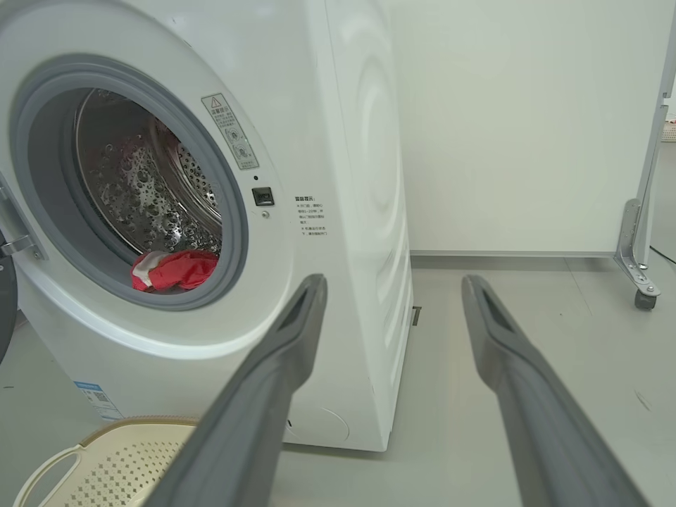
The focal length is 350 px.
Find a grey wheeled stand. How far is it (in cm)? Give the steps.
Position in the image: (645, 298)
Edge pixels: (623, 210), (644, 309)
Size in pixels = √((644 − 623)² + (309 − 210)²) = 101 px
Actual size ≈ 25.0 cm
Depth = focal length × actual size / size in pixels = 350 × 25.0 / 101 = 86.6 cm
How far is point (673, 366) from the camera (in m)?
0.66
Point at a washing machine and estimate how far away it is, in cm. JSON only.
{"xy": [138, 132], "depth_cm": 64.4}
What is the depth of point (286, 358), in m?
0.07
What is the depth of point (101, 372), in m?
0.56
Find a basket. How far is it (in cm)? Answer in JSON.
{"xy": [125, 455], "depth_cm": 51.8}
